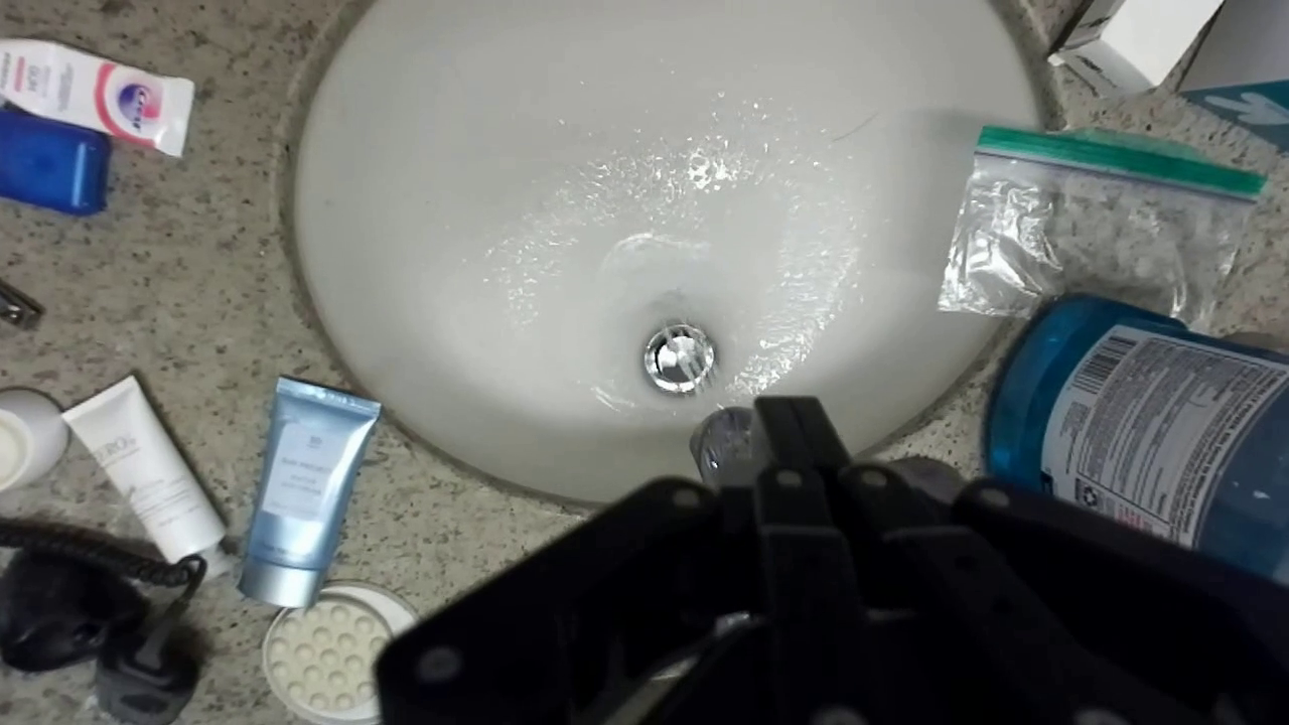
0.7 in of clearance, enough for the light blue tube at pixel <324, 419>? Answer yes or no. no
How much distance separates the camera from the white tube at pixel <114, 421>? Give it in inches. 14.9 in
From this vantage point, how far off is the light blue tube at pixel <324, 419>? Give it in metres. 0.391 m
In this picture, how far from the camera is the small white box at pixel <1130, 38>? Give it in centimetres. 35.9 cm
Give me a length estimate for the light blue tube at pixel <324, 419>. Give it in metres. 0.118 m
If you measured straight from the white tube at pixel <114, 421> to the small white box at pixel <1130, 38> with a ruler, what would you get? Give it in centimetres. 54.2 cm
